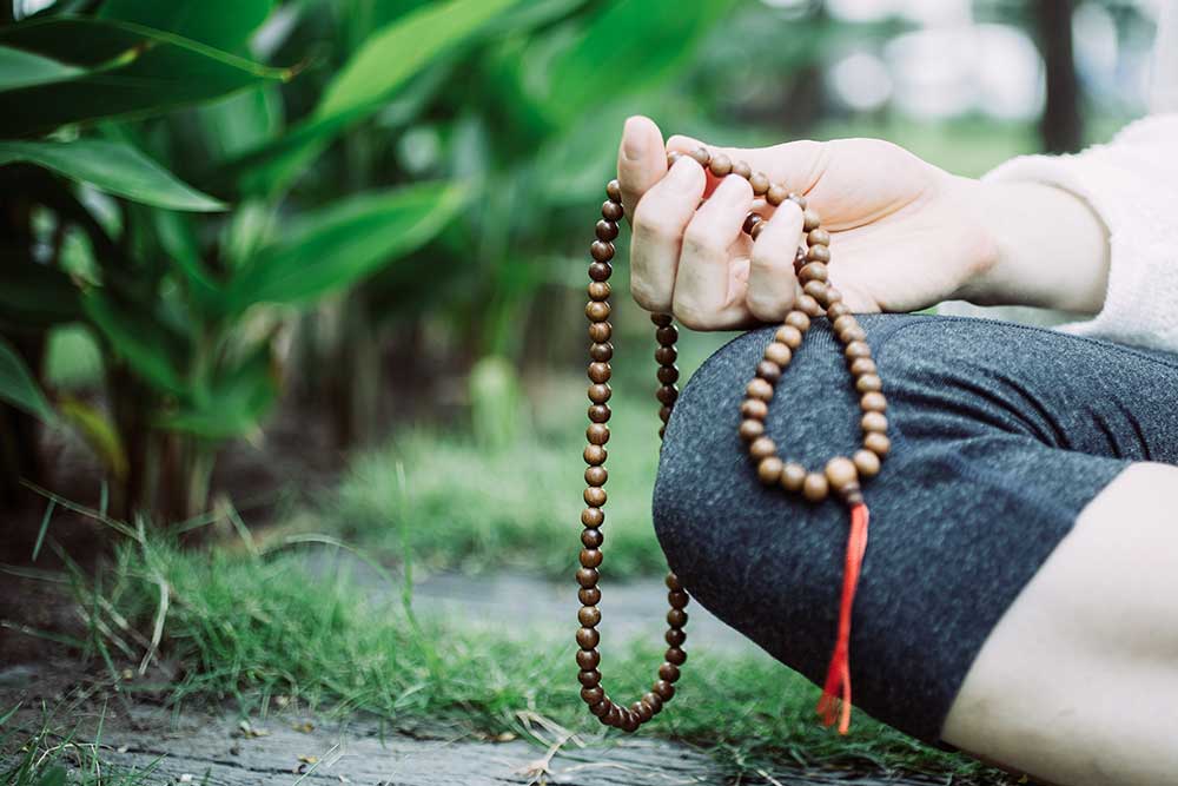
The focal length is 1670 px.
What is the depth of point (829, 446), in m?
0.635
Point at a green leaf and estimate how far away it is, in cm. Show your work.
Pixel: (345, 244)
Edges: (225, 298), (465, 190)
Size in the image = √((465 - 225)² + (298 - 190)²) = 263 px
Real size ≈ 17.5 cm
Distance = focal length · real size / size in the image = 1670 · 17.5 / 263 = 111.1 cm
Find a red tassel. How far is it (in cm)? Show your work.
Pixel: (841, 646)
Edges: (832, 724), (860, 502)
Size in the image = √((860 - 832)² + (724 - 502)²) = 224 px
Real size ≈ 8.2 cm
Distance = focal length · real size / size in the image = 1670 · 8.2 / 224 = 61.1 cm
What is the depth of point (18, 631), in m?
0.878
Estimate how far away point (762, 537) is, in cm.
63.3
